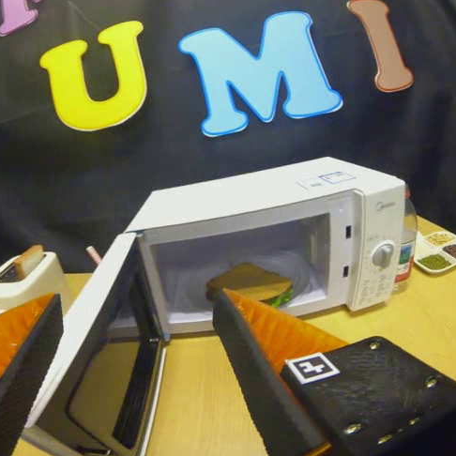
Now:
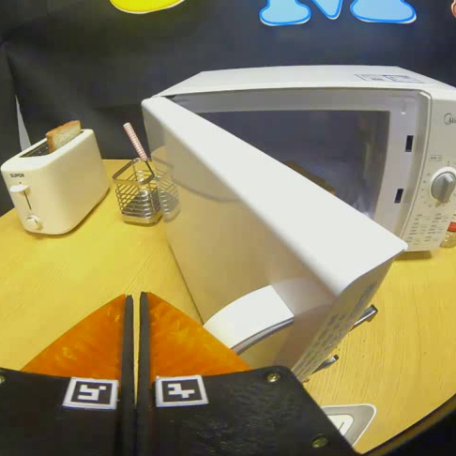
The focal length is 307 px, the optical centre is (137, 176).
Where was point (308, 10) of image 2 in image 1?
[245, 117]
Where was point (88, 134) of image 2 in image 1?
[51, 257]
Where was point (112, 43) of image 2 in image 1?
[61, 160]
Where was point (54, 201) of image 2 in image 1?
hidden
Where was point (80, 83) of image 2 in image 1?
[29, 198]
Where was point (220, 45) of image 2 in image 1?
[165, 158]
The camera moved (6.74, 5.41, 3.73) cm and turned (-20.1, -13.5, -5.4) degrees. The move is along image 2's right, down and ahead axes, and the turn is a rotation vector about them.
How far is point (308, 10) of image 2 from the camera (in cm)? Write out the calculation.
In image 1: (245, 117)
Lens distortion: too large to triangulate
Estimated depth ~ 47.9 cm
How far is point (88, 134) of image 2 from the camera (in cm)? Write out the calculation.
In image 1: (51, 257)
Lens distortion: too large to triangulate
Estimated depth ~ 63.6 cm
